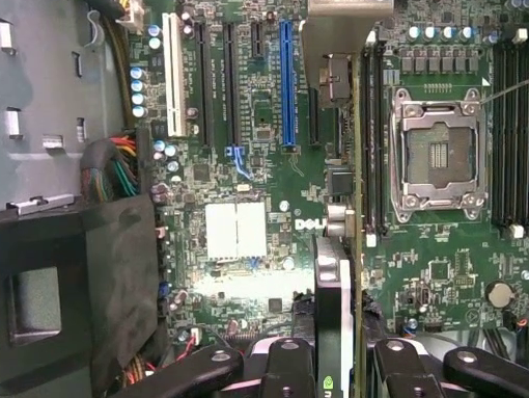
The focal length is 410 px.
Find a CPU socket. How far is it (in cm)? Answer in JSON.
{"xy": [437, 136], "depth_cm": 31.5}
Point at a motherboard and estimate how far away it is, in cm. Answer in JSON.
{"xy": [252, 157], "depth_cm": 31.0}
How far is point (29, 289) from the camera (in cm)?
17.8
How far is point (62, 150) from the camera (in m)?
0.222
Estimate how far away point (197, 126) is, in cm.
30.5
